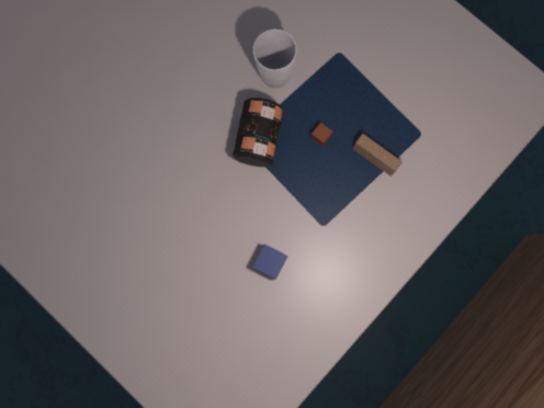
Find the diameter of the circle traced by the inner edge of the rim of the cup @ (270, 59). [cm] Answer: 7
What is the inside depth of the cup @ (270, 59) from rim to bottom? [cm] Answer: 11
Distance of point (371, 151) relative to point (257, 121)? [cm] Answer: 21
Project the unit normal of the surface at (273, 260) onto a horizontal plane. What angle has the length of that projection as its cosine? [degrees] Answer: 90
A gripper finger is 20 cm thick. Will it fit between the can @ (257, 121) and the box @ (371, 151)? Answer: no
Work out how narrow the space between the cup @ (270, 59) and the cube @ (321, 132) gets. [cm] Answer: 10
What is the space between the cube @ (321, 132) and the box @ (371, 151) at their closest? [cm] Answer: 5
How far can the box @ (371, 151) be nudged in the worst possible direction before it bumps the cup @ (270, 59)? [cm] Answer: 17
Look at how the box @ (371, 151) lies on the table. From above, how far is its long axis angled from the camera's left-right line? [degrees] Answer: 37
